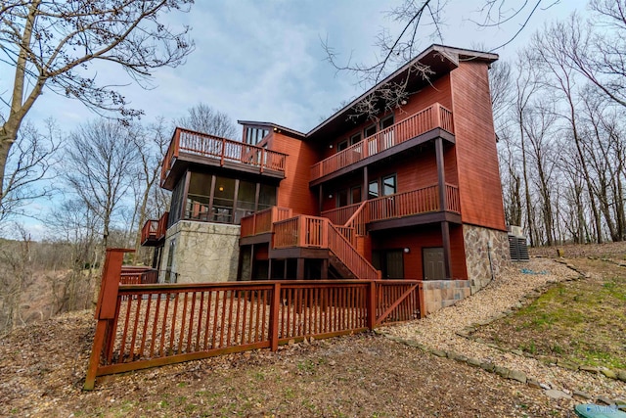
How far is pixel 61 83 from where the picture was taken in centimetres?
351

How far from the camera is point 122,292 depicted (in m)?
3.44

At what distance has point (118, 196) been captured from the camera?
65.0 ft

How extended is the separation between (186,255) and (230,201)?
126 inches

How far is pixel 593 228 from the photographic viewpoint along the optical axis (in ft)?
85.5

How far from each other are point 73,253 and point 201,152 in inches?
619

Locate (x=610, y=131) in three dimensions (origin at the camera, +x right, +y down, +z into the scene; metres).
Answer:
(20.42, -5.30, 18.58)

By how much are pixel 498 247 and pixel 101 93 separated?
12720 millimetres

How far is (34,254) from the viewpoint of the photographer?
733 inches

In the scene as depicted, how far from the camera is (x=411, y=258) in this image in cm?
1050

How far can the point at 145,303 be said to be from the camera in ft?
31.1

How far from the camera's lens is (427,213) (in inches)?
356

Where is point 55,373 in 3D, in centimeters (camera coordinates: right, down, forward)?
(-328, 209, 345)

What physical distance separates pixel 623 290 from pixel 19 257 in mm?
26316

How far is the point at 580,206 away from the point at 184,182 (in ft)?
98.2

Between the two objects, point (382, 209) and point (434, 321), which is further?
point (382, 209)

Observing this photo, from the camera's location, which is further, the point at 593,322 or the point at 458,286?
the point at 458,286

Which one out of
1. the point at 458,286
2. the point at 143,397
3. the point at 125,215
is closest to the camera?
the point at 143,397

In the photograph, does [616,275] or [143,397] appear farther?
[616,275]

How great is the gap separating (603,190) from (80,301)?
36.2m

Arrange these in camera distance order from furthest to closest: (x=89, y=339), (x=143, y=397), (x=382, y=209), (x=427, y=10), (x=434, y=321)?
(x=382, y=209)
(x=434, y=321)
(x=89, y=339)
(x=427, y=10)
(x=143, y=397)

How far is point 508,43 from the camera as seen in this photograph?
3191mm

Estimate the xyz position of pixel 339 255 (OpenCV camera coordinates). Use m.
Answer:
(0.80, 1.39, 8.02)
